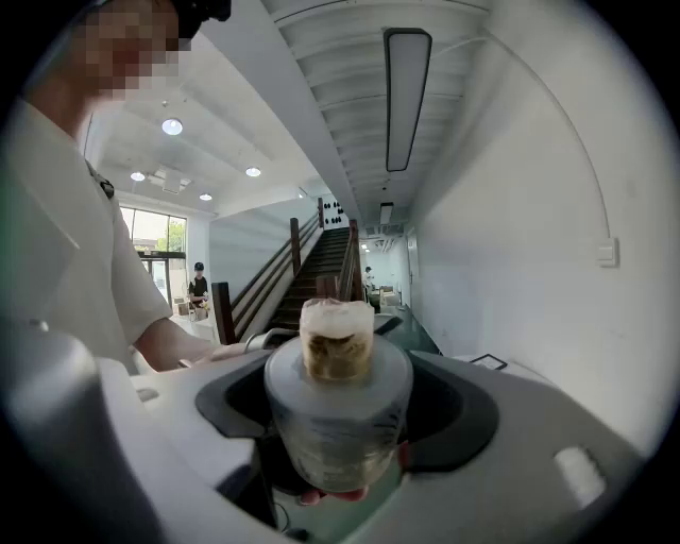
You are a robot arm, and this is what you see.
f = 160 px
Q1. Check if the dark staircase seen at [308, 266] is closer to camera than the surface at [390, 173].
A1. Nope

Q2. Between the surface at [215, 254] and the surface at [279, 308], which is nearer the lens?
A2. surface at [215, 254]

Q3. Okay, the surface at [286, 142] versus the surface at [250, 217]: which one's closer to the camera?
A3. surface at [250, 217]

Q4. Nearer to camera: the surface at [470, 186], or the surface at [285, 278]?
A4. surface at [470, 186]

Q5. How far is the surface at [279, 308] to the dark staircase seen at [308, 266] (m)? Just the number.
A5. 1.36

